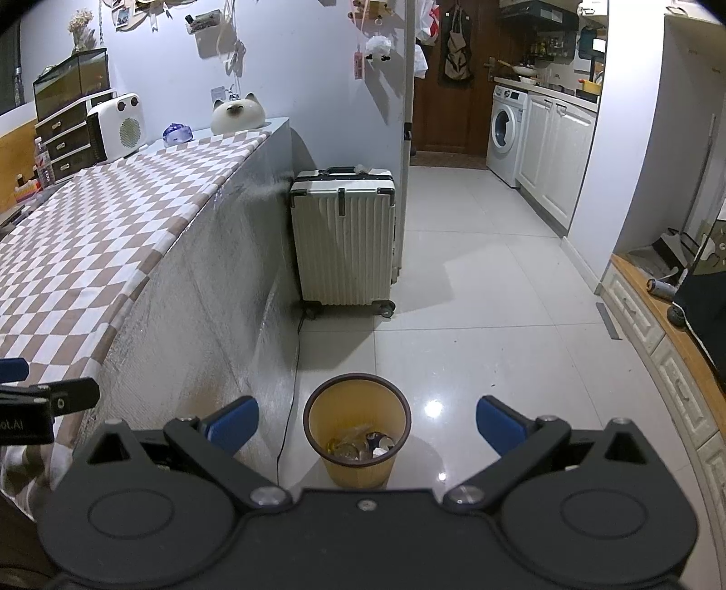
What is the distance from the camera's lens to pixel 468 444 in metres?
0.96

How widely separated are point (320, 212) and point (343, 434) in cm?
69.4

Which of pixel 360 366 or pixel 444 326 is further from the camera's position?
pixel 444 326

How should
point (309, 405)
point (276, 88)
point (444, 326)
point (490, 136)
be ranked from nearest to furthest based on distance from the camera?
point (309, 405) < point (276, 88) < point (444, 326) < point (490, 136)

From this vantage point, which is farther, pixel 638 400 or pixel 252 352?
pixel 638 400

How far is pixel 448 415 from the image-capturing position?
1.04 m

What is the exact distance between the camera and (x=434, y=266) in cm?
164.6

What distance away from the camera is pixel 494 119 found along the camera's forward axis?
248.6cm

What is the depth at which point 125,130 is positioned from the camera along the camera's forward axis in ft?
2.61

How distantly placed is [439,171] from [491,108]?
3.094 feet

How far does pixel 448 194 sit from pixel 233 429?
2.51 meters

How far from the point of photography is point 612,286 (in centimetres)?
135.7

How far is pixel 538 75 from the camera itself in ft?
7.30

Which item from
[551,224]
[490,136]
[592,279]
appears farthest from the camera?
[490,136]

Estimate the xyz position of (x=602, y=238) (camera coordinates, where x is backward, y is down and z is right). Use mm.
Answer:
(-1412, -394, 1197)

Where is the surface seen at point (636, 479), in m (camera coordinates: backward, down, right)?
(-0.048, 0.035, 0.057)

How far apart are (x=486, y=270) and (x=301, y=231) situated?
3.191 feet

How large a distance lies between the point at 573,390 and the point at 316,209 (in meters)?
1.13

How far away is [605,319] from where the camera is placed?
4.453 feet

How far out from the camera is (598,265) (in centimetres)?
147.1

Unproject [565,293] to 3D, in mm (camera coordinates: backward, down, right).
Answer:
(-1506, -111, 988)

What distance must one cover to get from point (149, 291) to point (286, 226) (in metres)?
0.78

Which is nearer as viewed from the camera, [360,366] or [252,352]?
[252,352]
